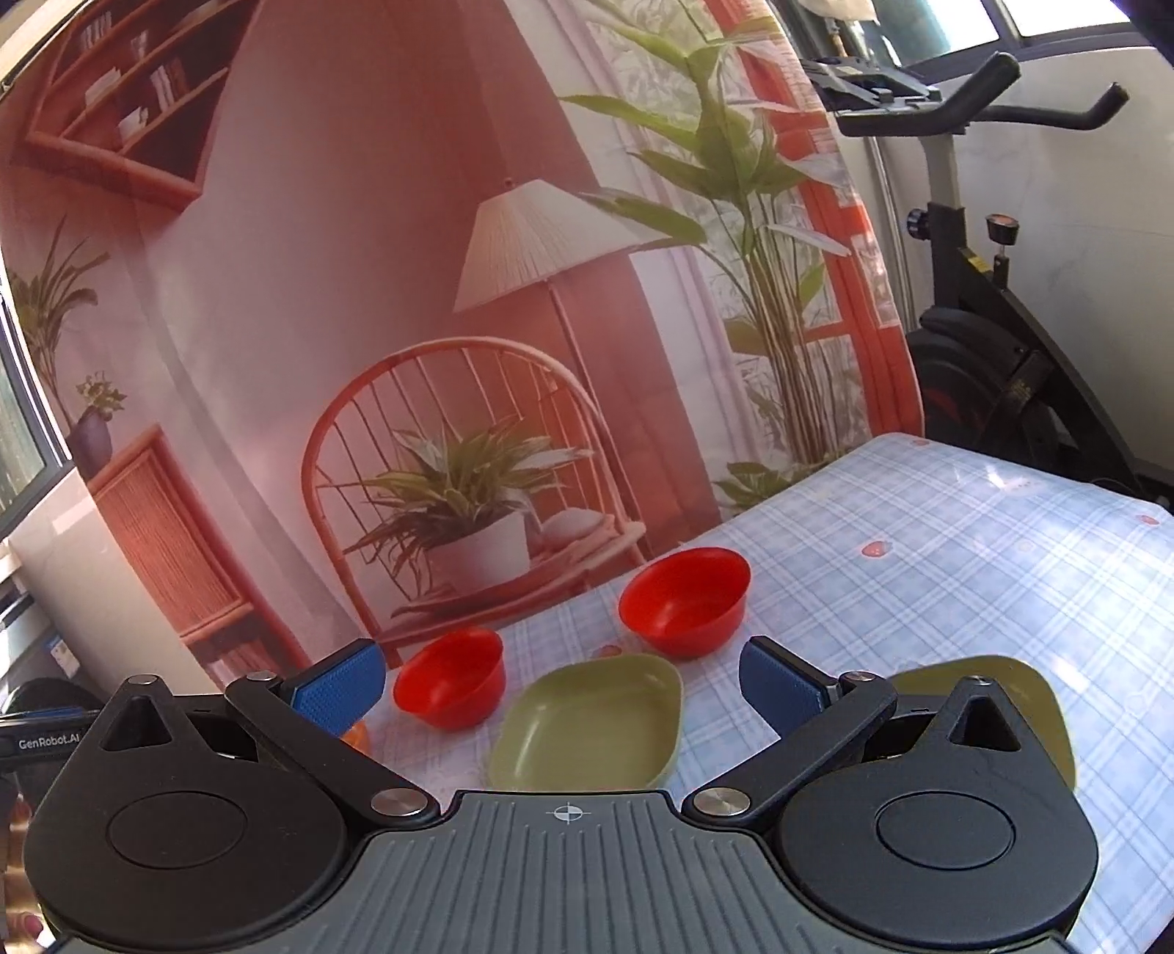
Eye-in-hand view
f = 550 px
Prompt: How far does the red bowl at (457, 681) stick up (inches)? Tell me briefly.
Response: Its top is 1.9 in up.

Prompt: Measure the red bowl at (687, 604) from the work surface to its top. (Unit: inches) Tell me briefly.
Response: It's 1.9 in tall.

